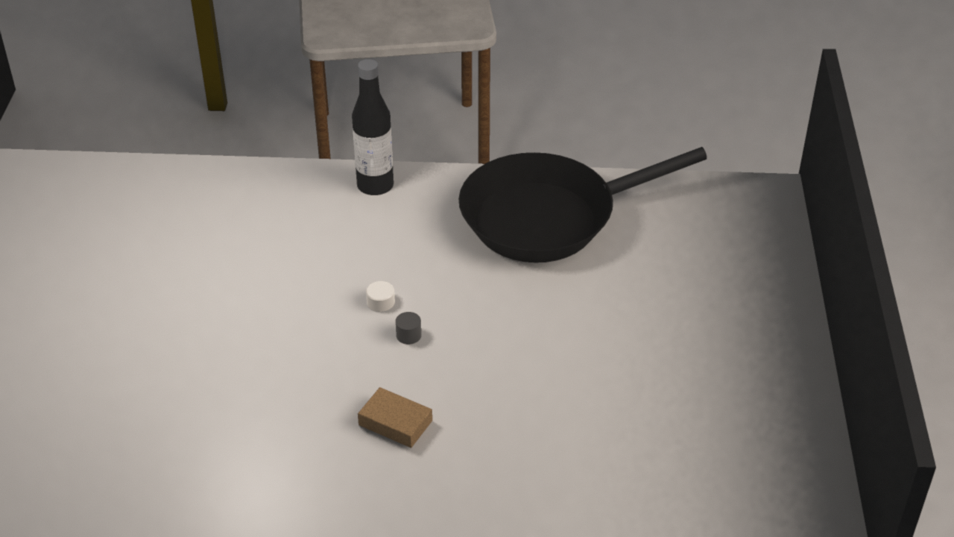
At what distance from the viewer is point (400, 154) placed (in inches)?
142.68

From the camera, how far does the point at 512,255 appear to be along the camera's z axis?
2154 mm

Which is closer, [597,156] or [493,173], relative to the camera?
[493,173]

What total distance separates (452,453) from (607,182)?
1.875ft

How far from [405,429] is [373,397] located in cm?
7.3

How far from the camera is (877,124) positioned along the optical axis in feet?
12.19

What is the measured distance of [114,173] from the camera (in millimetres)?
2329

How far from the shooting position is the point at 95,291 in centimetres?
212.0

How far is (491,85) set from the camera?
3.85 m

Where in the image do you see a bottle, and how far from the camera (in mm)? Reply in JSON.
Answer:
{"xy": [372, 134], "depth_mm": 2204}

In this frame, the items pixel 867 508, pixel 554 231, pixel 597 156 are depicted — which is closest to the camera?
pixel 867 508

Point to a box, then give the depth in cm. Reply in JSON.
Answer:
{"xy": [395, 417], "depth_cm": 190.3}

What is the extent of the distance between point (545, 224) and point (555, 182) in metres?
0.10

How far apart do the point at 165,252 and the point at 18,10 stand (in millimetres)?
2237

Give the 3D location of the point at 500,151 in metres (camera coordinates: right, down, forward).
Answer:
(0.060, -0.298, 3.631)

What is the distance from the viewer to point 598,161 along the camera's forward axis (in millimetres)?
3601

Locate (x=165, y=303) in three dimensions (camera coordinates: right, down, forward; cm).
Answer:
(-46.1, 5.1, 210.2)

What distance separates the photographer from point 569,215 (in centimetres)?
224.2

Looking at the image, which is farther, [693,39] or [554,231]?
[693,39]
